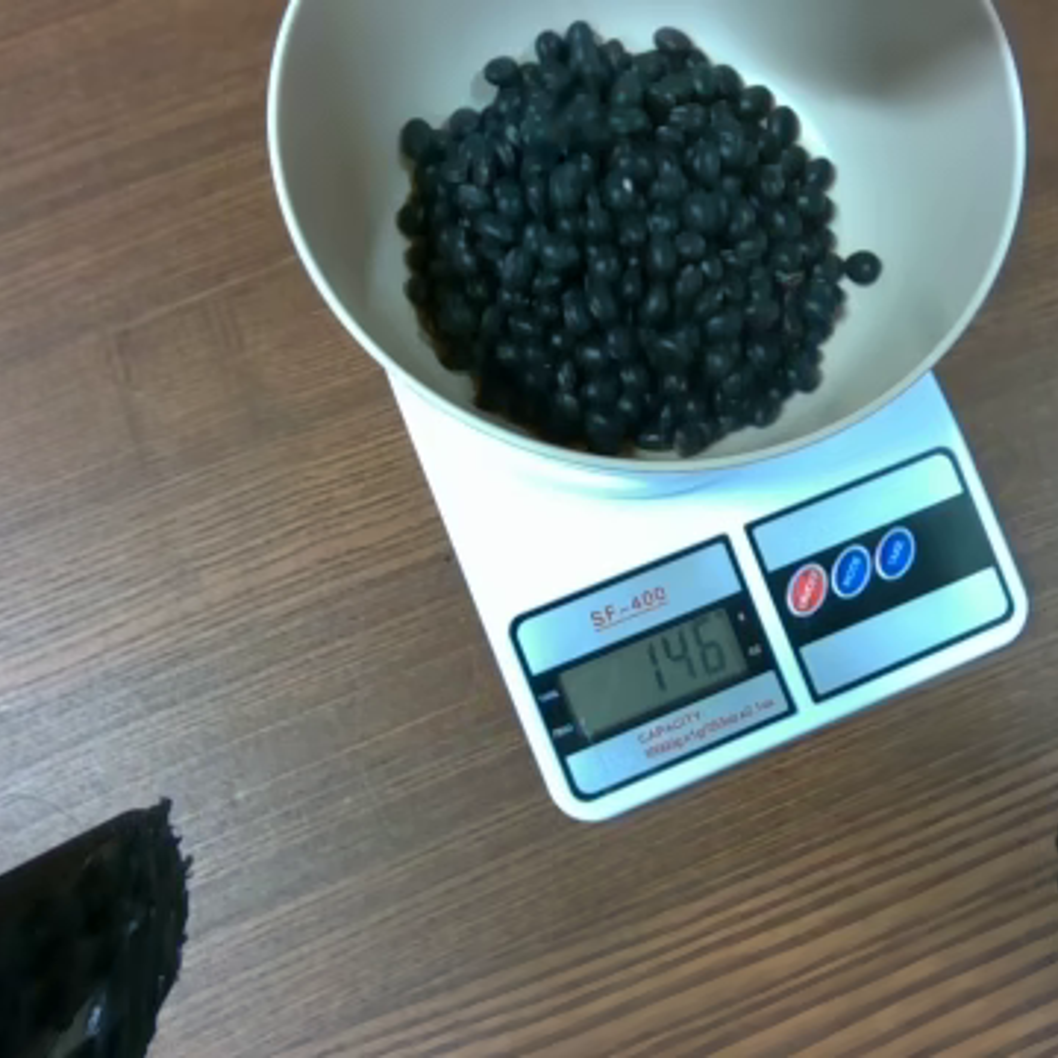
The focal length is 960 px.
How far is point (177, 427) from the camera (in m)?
0.29
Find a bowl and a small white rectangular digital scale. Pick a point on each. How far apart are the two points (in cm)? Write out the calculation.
Bowl: pixel (891, 72), depth ≈ 25.2 cm
Small white rectangular digital scale: pixel (715, 615), depth ≈ 27.4 cm
Offset in the image plane ≈ 15.3 cm
Depth offset = 27.4 − 25.2 = 2.2 cm
Distance = √(offset in the image plane² + depth offset²) = √(15.3² + 2.2²) = 15.5 cm
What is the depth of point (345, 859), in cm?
27.4
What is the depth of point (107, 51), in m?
0.32
